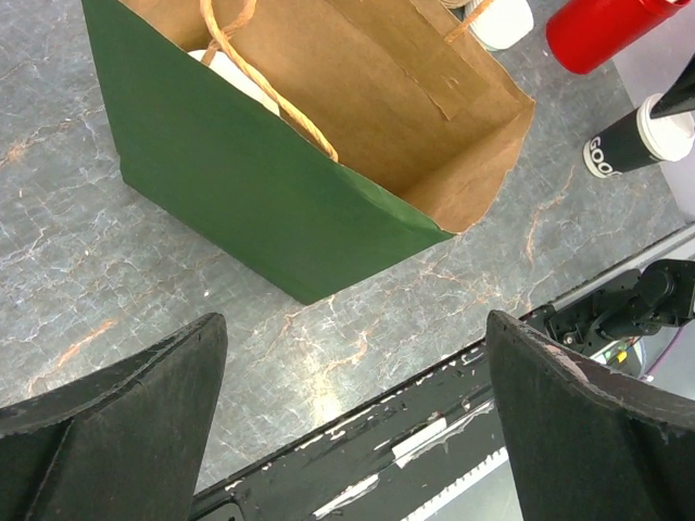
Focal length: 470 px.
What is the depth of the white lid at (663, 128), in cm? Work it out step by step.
True span: about 8.3 cm
Opposite edges: (638, 112), (691, 147)
Span in the image = sqrt((691 - 638)^2 + (147 - 112)^2) = 64 px
Depth = focal length * true span / span in the image = 470 * 8.3 / 64 = 61.0 cm
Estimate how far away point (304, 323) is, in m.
0.471
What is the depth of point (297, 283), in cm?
41.5
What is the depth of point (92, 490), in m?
0.074
